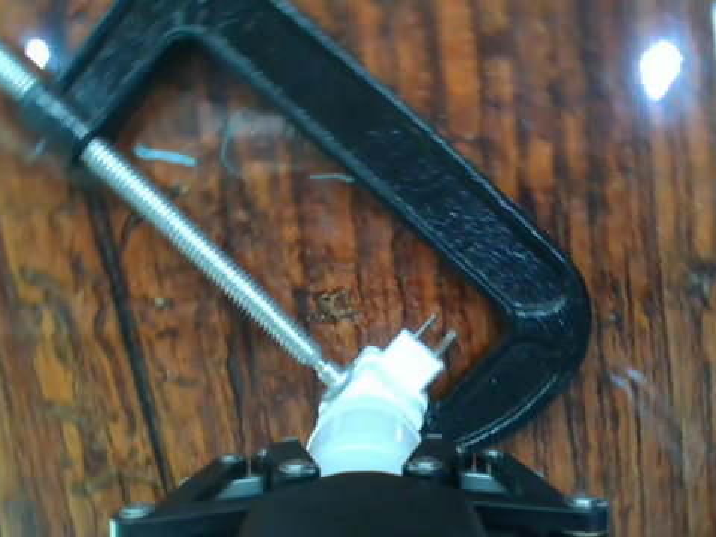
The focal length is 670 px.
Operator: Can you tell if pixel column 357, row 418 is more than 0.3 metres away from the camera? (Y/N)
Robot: N
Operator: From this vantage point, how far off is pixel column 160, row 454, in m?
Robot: 0.382 metres
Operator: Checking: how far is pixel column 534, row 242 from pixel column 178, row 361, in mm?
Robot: 201 millimetres
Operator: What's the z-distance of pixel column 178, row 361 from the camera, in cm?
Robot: 37.4 centimetres
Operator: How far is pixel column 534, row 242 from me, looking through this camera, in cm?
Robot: 33.3 centimetres
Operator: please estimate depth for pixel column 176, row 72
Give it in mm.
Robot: 354 millimetres
